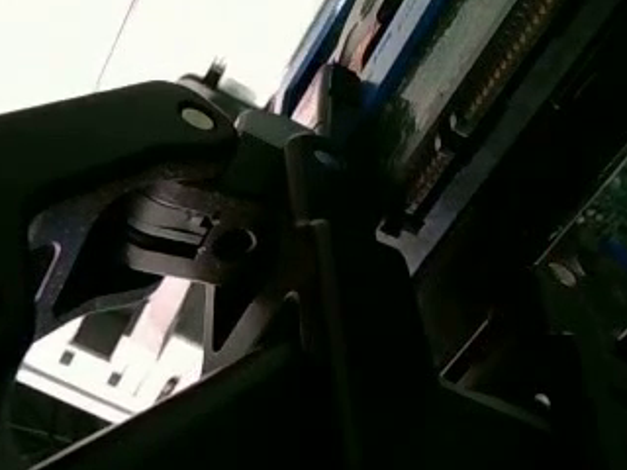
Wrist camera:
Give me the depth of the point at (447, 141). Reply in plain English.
The depth is 0.125 m.
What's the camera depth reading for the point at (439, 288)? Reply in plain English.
I'd say 0.131 m.
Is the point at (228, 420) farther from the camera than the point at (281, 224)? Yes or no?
no
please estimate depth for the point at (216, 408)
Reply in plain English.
The point at (216, 408) sits about 0.078 m away.
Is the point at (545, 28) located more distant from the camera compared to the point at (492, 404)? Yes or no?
yes
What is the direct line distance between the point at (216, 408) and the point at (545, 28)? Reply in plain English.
Just about 0.072 m.
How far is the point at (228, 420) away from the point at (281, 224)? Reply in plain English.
Close to 0.039 m.
